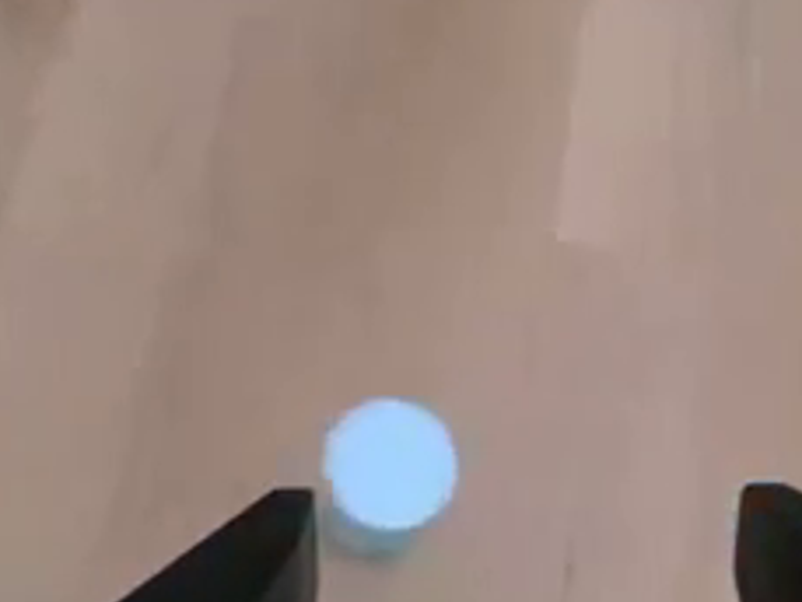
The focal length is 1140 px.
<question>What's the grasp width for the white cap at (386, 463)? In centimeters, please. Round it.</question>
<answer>It measures about 3 centimeters.</answer>
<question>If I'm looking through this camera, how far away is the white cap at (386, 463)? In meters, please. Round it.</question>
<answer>Close to 0.23 meters.</answer>
